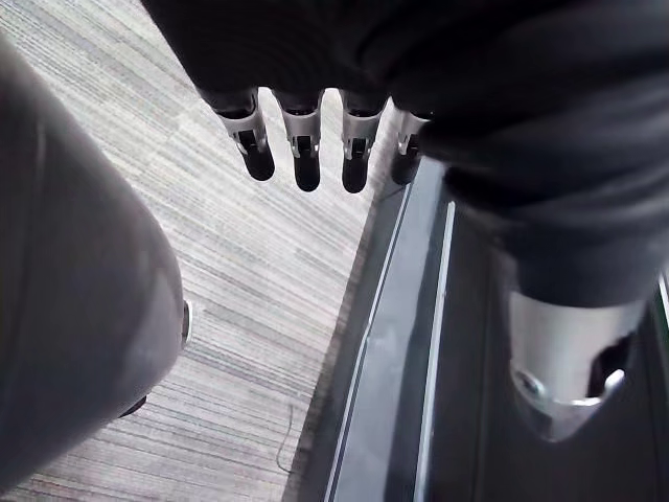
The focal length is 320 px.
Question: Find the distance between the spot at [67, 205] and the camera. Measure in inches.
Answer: 4 in

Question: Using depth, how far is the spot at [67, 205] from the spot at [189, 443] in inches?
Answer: 19 in

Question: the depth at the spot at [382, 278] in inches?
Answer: 24 in

